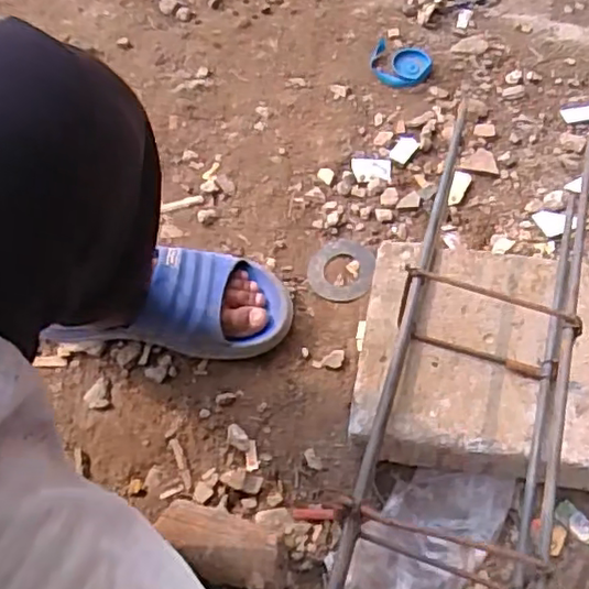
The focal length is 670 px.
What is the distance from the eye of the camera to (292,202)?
797 mm

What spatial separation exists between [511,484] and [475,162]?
39.5 centimetres

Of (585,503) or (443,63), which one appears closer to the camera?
(585,503)

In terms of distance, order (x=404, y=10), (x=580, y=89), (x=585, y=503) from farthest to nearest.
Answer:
(x=404, y=10)
(x=580, y=89)
(x=585, y=503)

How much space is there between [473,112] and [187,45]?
1.375 ft

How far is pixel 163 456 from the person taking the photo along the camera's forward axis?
2.165 ft

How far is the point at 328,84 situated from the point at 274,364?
0.415 meters

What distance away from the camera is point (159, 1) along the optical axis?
0.998 m

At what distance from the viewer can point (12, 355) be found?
324mm

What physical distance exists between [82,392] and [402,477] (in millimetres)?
319

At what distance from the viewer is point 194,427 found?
66.9cm

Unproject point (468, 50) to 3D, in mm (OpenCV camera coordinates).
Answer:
(251, -353, 909)

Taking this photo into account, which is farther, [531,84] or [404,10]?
[404,10]

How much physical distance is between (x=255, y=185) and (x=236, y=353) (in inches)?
9.02

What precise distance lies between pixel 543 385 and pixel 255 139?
19.10 inches

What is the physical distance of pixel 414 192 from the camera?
78.0 cm

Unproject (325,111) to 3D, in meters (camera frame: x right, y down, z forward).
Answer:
(0.044, -0.242, 0.865)

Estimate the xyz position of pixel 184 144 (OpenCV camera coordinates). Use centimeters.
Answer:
(-13.3, -19.1, 85.8)

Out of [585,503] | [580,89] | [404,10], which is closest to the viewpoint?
[585,503]

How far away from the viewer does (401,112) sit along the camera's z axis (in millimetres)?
851

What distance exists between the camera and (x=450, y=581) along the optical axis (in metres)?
0.562

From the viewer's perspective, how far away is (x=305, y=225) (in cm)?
77.8
